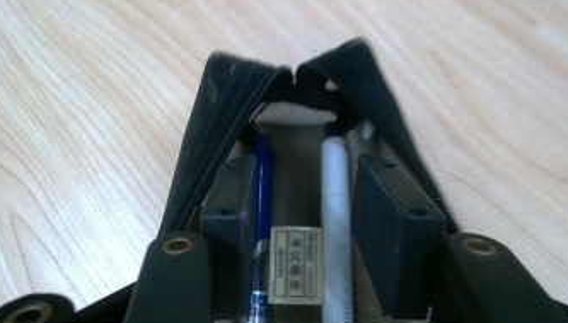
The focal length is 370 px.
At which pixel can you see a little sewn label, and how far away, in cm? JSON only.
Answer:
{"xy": [297, 276], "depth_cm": 15.3}

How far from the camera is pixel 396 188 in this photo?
0.085m

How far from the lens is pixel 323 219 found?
0.528 ft

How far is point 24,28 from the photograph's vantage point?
21.9cm

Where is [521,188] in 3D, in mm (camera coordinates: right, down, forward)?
(113, 13, 180)

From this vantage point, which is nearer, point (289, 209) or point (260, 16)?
point (289, 209)

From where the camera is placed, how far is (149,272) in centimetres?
6.3

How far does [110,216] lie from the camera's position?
0.577 feet

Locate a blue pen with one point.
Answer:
(260, 248)

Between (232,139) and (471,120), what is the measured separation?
0.141 m

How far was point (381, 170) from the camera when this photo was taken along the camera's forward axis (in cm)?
9.5

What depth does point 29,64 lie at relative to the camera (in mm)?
209

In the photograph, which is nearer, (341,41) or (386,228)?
(386,228)

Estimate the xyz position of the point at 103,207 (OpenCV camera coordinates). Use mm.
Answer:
(-89, 23, 177)

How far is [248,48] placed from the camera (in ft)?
0.692

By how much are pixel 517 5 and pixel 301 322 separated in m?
0.213

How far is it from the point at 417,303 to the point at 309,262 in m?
0.079

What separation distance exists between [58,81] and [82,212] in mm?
81

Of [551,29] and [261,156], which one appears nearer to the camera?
[261,156]

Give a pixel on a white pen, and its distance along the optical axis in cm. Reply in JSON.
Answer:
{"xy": [336, 248], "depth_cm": 15.3}
